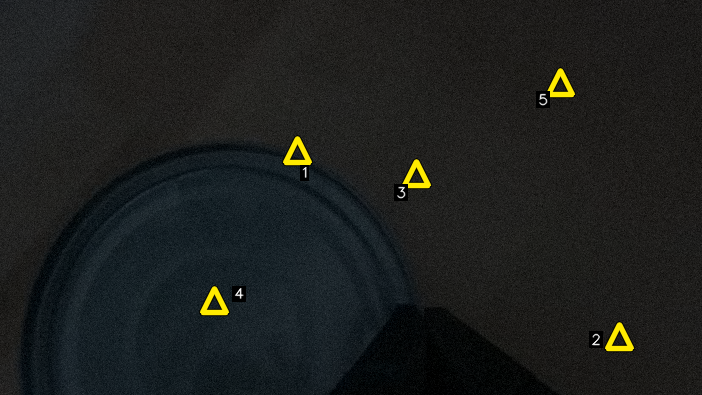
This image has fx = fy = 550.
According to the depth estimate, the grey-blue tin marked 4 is 12.1 cm from the camera.
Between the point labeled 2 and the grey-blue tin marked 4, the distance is 8.9 cm.
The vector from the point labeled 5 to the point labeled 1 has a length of 6.3 cm.
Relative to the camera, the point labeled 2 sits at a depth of 11.6 cm.
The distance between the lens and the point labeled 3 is 12.8 cm.
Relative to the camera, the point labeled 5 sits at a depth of 12.8 cm.
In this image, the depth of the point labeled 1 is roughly 13.3 cm.
